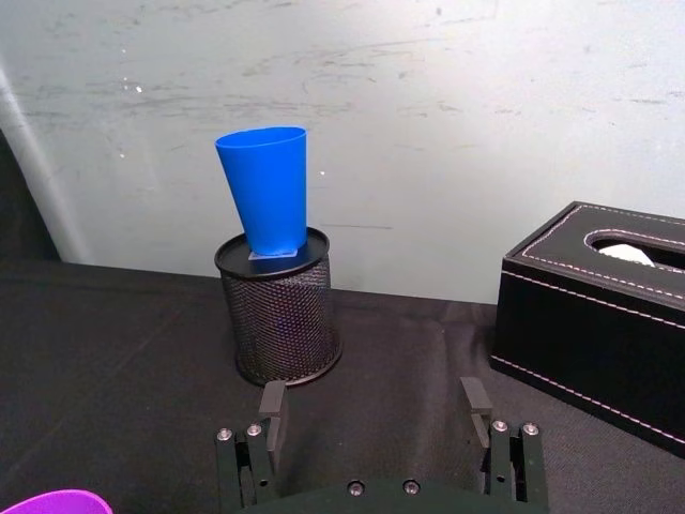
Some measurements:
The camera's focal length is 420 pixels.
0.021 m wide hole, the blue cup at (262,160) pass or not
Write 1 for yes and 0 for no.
0
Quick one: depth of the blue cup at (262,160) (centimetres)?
26.9
